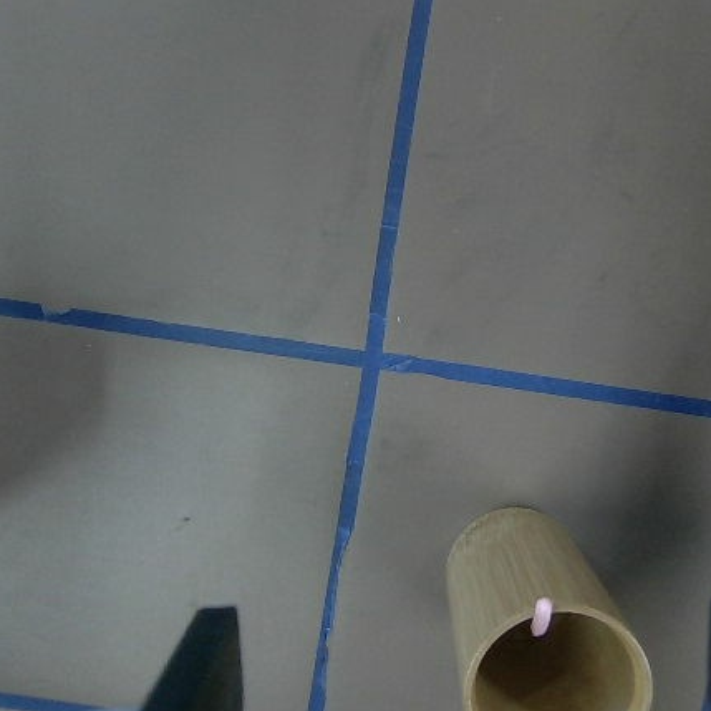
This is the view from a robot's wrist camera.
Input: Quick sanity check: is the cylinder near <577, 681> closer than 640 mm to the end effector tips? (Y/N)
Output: Y.
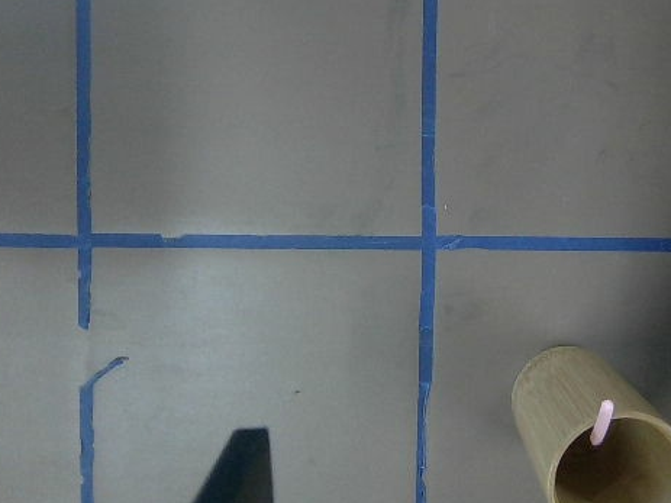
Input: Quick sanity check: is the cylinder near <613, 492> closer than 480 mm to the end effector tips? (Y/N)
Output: Y.
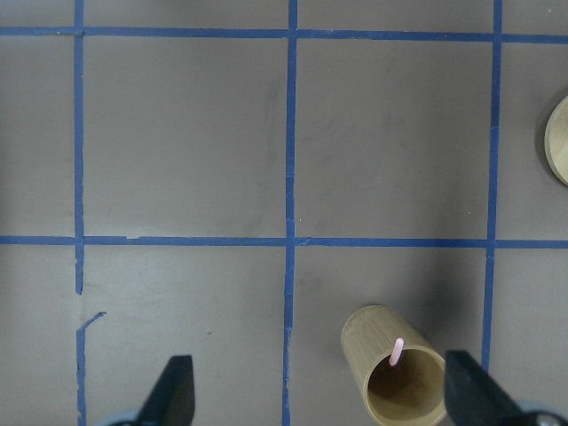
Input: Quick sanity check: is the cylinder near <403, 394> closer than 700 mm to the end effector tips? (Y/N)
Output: Y.
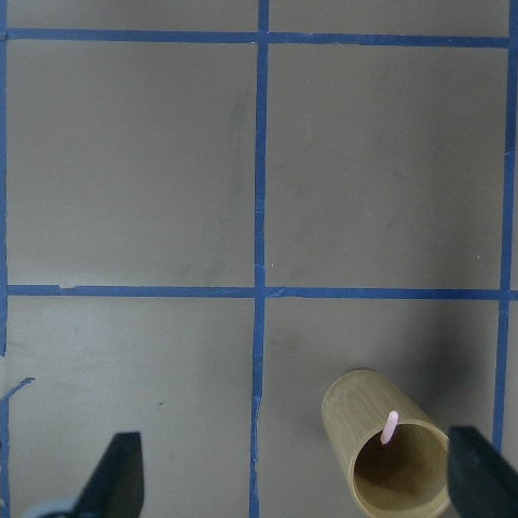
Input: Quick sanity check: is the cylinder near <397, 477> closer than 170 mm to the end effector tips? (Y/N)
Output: N.
